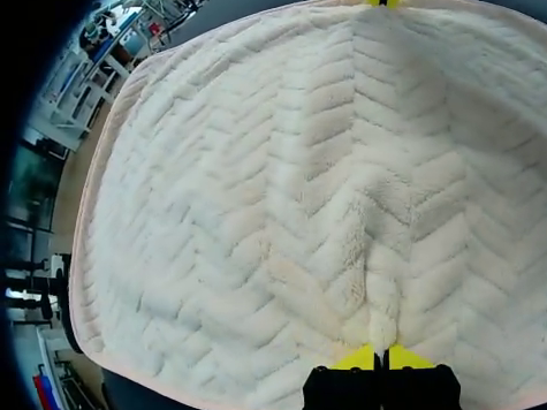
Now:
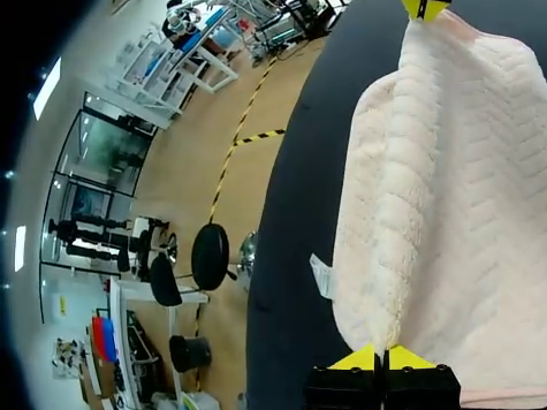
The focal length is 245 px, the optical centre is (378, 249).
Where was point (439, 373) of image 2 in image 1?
on the gripper
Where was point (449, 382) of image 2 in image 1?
on the gripper
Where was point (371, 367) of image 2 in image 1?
on the gripper
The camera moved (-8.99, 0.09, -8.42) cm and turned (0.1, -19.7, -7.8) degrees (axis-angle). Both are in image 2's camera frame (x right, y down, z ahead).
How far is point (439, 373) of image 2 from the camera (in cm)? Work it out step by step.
In image 1: it moves with the camera, so can't triangulate
Depth by eye: about 7.8 cm
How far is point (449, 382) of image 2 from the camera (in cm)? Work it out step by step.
In image 1: it moves with the camera, so can't triangulate
Depth by eye: about 7.1 cm
